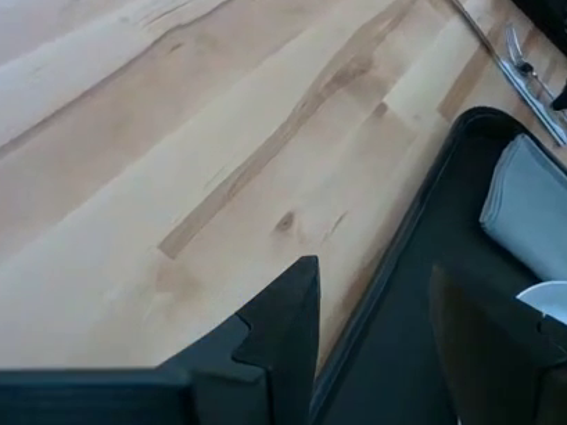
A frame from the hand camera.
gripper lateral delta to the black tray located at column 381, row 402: right 18 millimeters
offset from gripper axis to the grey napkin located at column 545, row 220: right 184 millimeters / down 106 millimeters
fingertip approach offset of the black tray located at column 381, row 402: 121 millimeters
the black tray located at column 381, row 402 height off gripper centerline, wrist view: down 158 millimeters
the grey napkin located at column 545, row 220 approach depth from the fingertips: 287 millimeters
